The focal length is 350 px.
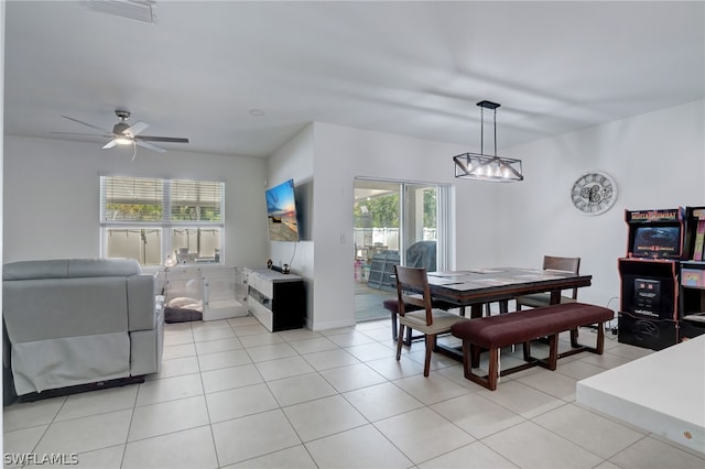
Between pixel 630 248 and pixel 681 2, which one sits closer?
pixel 681 2

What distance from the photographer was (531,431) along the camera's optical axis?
2238 mm

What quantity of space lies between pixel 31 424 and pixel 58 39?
2699 millimetres

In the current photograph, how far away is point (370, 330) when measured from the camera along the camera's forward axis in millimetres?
4516

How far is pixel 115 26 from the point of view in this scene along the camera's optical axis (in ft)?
7.97

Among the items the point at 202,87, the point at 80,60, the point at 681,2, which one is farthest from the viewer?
the point at 202,87

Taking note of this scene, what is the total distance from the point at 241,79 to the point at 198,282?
326cm

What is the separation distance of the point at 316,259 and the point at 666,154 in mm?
4268

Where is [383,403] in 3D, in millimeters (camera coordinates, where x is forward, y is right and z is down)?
(2604, 233, 1254)

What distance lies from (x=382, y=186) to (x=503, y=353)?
9.15 feet

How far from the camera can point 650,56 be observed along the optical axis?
2.87 m

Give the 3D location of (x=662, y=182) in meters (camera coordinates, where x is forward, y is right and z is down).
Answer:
(4.04, 3.57, -0.60)

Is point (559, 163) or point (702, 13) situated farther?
point (559, 163)

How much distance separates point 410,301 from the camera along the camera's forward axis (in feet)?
10.7

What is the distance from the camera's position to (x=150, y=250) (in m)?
5.83

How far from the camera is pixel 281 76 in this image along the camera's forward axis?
126 inches

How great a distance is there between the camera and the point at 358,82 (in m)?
3.31

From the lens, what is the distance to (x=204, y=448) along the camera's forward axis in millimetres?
2078

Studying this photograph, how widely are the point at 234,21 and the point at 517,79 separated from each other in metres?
2.50

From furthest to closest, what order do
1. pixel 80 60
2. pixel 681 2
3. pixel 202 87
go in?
pixel 202 87
pixel 80 60
pixel 681 2

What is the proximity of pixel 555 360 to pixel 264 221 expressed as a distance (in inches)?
200

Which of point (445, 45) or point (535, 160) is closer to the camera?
point (445, 45)

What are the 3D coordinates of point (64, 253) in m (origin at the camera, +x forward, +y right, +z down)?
(5.23, -4.30, 0.29)
